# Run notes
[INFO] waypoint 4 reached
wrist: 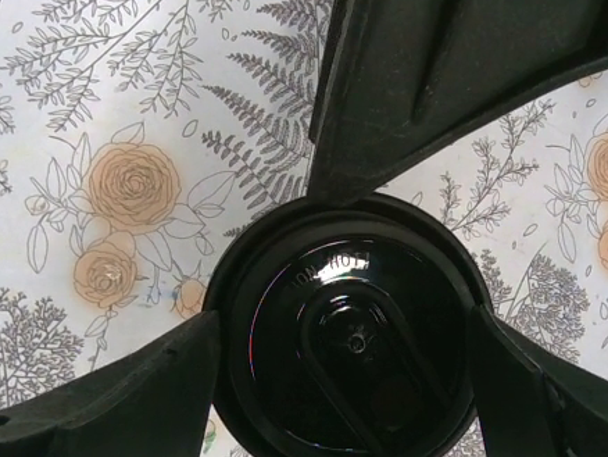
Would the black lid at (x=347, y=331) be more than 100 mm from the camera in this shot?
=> yep
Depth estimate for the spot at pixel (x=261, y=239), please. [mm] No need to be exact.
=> 154
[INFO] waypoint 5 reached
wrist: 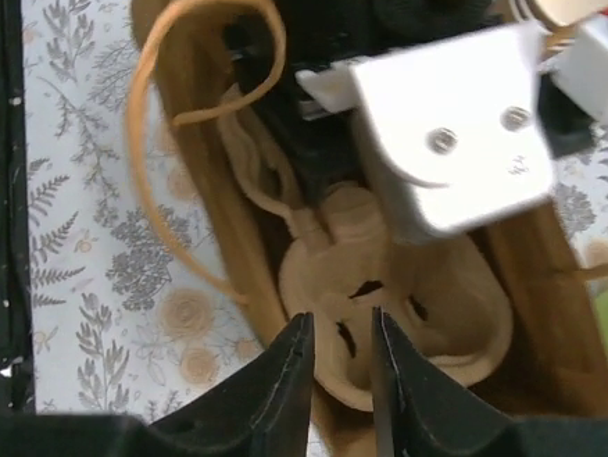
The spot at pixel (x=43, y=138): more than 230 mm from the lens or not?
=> yep
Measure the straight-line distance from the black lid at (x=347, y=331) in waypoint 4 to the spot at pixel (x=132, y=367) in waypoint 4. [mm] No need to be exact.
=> 60
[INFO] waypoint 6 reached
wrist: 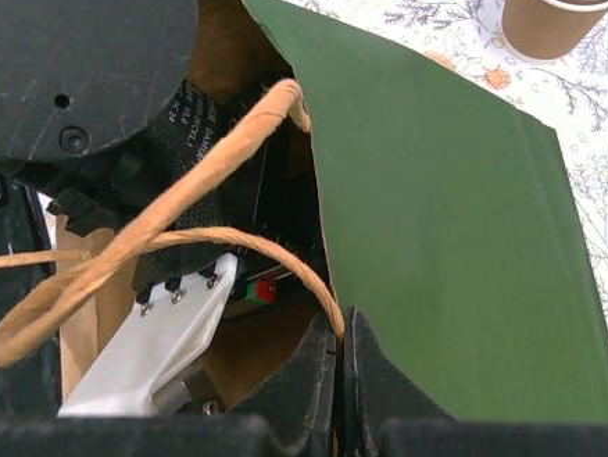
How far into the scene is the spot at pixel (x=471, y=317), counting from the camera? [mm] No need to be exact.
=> 184
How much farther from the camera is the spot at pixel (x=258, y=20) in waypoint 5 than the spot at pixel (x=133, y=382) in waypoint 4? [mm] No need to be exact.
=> 121
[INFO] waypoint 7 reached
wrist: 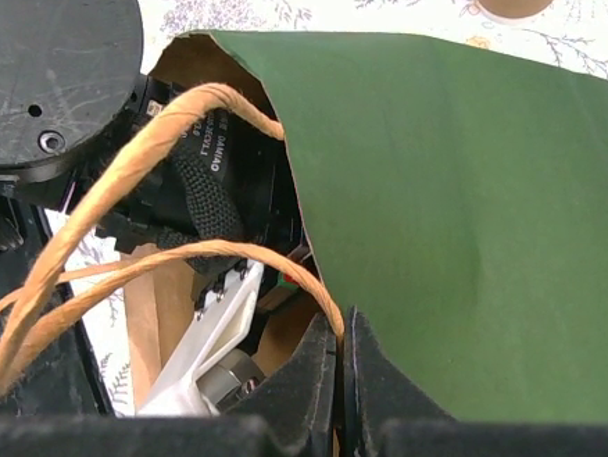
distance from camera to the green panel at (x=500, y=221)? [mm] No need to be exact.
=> 210
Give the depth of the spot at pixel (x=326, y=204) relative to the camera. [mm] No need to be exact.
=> 155
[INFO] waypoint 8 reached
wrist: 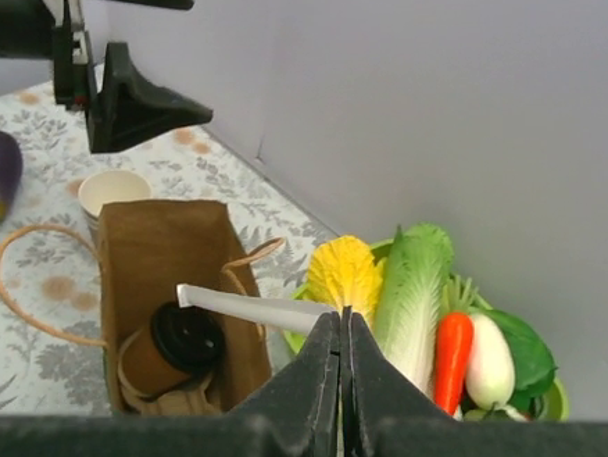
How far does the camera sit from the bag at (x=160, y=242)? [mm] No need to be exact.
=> 557
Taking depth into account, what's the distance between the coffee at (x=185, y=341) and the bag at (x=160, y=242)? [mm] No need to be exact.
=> 111
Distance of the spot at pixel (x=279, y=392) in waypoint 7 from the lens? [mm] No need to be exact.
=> 90
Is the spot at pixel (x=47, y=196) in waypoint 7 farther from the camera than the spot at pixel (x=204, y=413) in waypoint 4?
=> yep
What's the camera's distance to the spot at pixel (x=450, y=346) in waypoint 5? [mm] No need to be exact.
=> 282
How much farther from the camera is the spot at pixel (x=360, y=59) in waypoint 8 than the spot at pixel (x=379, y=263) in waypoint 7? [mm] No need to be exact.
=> 573
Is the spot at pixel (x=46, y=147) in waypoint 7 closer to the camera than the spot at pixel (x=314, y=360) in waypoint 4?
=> yep
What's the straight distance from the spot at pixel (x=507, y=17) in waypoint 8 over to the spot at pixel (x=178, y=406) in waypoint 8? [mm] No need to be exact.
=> 564
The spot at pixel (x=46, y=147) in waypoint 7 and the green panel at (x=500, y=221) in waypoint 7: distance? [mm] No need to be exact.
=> 161
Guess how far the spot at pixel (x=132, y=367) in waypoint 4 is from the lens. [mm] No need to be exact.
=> 104
